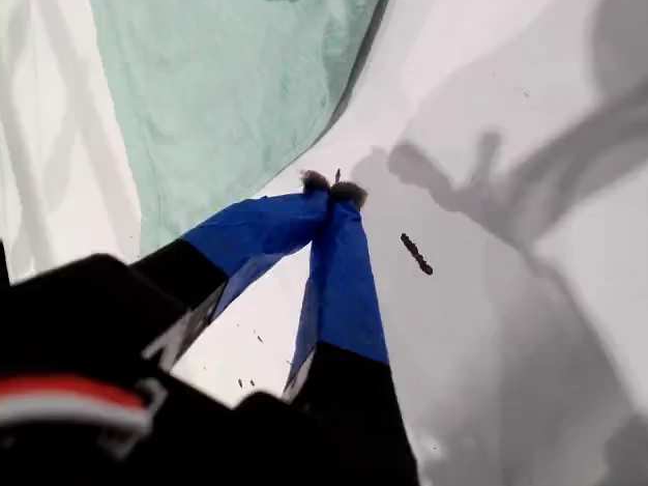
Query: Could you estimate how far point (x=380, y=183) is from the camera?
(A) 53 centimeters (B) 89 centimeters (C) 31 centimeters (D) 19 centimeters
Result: D
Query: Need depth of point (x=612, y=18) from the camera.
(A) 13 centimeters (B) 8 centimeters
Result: A
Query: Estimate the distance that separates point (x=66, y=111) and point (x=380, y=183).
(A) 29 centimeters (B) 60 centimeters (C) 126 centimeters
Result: A
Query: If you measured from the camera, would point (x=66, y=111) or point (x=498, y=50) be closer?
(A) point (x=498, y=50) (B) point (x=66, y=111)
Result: A
